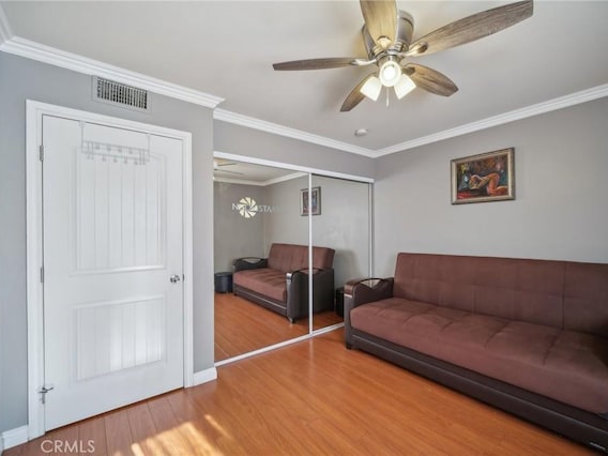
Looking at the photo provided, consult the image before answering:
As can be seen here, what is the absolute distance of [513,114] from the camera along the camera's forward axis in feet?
8.75

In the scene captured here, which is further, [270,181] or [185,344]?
[270,181]

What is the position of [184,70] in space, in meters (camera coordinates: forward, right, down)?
(2.07, -0.86, -1.15)

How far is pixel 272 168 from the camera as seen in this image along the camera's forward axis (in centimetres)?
315

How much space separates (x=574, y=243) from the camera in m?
2.37

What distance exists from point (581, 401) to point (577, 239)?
1455 millimetres

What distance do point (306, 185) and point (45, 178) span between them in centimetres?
233

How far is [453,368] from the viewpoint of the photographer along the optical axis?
218cm

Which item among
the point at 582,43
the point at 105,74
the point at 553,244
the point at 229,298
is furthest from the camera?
the point at 229,298

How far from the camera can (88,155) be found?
202 cm

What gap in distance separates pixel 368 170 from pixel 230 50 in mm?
2665

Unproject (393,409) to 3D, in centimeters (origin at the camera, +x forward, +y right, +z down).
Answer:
(203, 67, 134)

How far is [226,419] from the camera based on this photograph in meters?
1.99

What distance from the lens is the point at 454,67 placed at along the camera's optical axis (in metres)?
1.96

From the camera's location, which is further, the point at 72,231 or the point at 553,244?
the point at 553,244

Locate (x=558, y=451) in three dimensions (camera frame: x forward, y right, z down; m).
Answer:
(1.59, 1.52, 1.33)

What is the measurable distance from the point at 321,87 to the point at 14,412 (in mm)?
3000

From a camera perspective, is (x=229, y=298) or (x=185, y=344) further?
(x=229, y=298)

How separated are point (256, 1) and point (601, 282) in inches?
122

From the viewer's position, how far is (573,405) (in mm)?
1597

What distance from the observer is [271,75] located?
2.10 m

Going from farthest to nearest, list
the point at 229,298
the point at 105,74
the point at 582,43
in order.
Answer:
the point at 229,298 > the point at 105,74 > the point at 582,43

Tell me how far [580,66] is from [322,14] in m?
1.94
